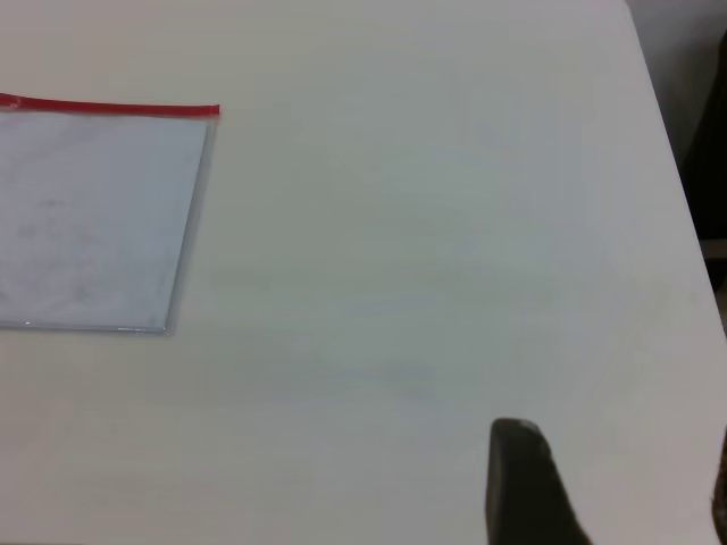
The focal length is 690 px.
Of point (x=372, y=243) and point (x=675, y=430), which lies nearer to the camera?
That would be point (x=675, y=430).
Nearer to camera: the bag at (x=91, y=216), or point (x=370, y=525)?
It's point (x=370, y=525).
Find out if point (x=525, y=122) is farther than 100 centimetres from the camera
No.
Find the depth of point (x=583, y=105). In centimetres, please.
Estimated at 64.4 centimetres.
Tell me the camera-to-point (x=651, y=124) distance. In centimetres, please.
Somewhere near 63.3 centimetres.
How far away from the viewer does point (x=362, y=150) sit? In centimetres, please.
I'd say 61.3 centimetres.
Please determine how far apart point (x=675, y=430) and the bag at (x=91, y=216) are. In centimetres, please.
About 47.3 centimetres.
